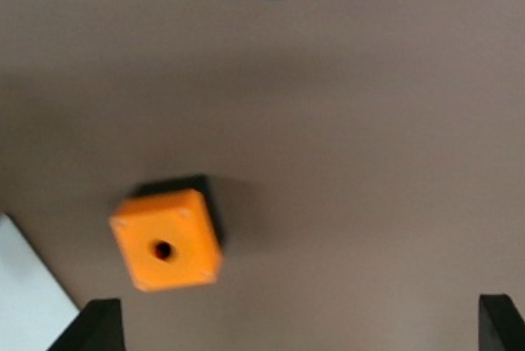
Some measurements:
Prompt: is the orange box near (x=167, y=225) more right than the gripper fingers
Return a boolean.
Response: False

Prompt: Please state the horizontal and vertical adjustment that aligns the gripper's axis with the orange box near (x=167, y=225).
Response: The gripper should go 13.9cm left and 10.4cm down.

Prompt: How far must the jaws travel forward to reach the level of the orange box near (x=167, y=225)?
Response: Roughly 35.8cm ahead of the tips.

